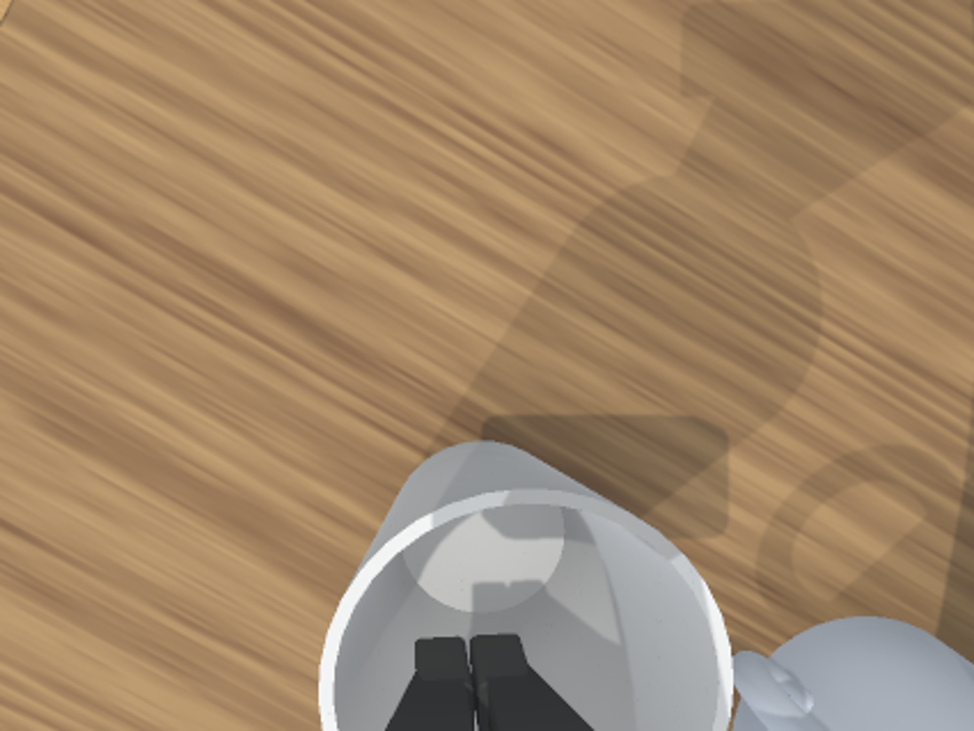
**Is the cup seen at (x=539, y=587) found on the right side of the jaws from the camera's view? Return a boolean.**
true

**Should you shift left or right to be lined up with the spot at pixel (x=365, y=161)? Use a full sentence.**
To reach the spot at pixel (x=365, y=161), the hand has to go left.

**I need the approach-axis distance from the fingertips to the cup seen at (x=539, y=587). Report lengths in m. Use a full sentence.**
Along the tool axis, the cup seen at (x=539, y=587) sits beyond the tool tip by 0.106 m.

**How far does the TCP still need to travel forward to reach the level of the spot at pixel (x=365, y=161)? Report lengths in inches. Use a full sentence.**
The approach depth from the fingertips to the spot at pixel (x=365, y=161) is about 4.5 in.

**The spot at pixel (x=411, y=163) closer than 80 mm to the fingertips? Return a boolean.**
false

